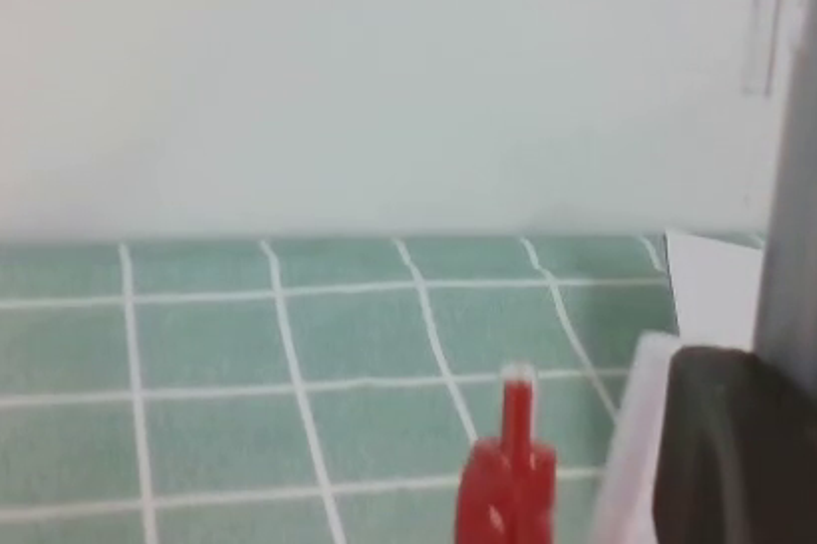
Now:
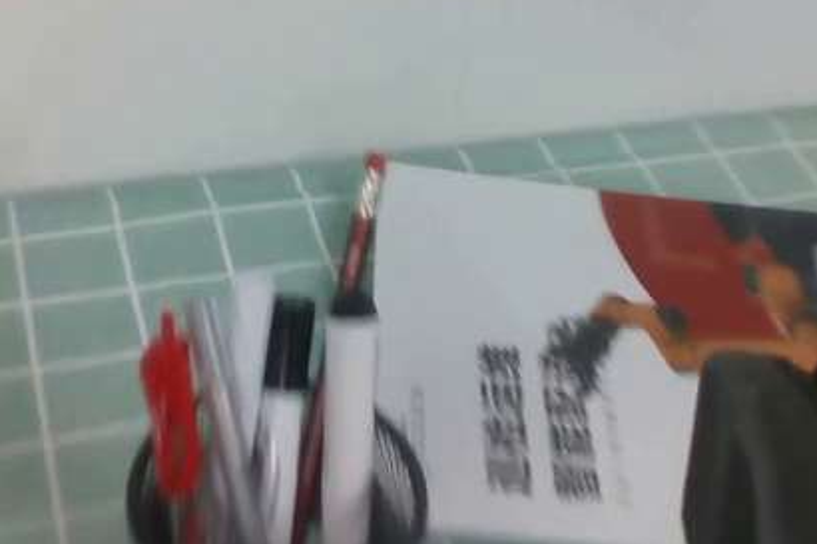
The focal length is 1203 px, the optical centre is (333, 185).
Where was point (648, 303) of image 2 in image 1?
out of view
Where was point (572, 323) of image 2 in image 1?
out of view
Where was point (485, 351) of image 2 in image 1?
out of view
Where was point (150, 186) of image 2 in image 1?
[321, 242]
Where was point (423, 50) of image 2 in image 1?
[753, 67]
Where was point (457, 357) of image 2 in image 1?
out of view
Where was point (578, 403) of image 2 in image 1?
out of view
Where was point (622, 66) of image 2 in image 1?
out of view
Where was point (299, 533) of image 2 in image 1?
out of view
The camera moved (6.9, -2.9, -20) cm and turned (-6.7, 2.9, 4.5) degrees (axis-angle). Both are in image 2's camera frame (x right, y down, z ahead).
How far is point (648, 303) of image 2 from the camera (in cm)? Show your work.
In image 1: out of view, so can't triangulate
Depth ≈ 57.1 cm
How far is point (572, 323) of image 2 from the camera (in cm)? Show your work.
In image 1: out of view, so can't triangulate
Depth ≈ 55.5 cm
